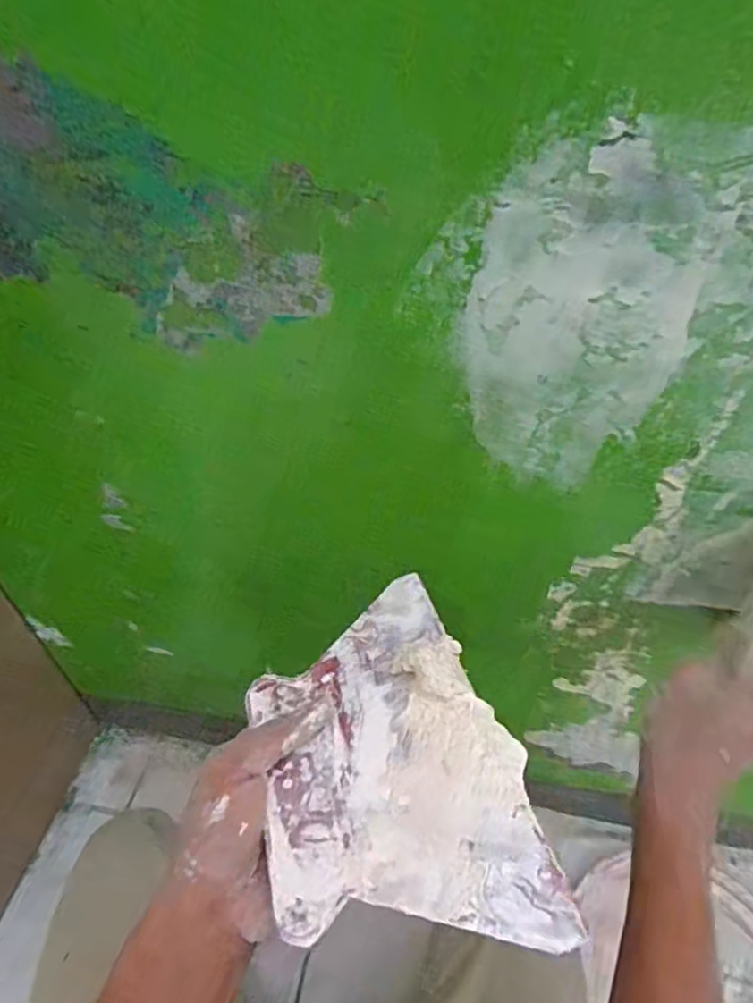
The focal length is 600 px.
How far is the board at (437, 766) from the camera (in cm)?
32.5
